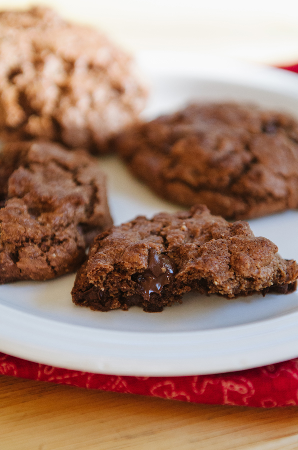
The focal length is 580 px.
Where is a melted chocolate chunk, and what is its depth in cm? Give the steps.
Position in the image: (156, 274)
Edge pixels: (144, 299), (166, 256)
Size in pixels = √((166 − 144)² + (299 − 256)²) = 48 px
True size ≈ 1.3 cm
Distance = focal length × true size ÷ size in pixels = 580 × 1.3 ÷ 48 = 15.7 cm
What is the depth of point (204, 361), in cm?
14.0
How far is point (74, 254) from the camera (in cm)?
17.0
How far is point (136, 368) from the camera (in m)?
0.139
